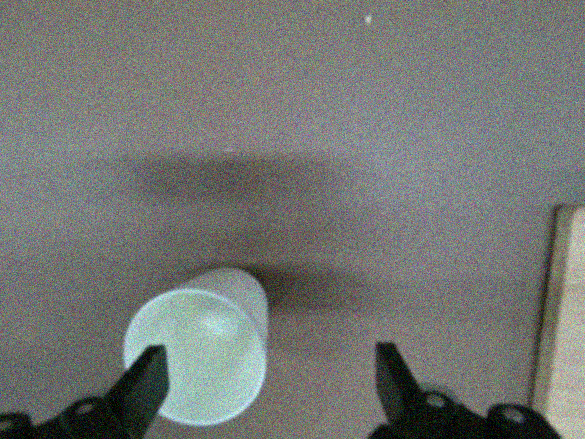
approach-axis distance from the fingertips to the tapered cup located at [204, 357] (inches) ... 3
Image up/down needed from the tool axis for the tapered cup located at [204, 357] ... down
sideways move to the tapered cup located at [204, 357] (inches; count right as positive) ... -2
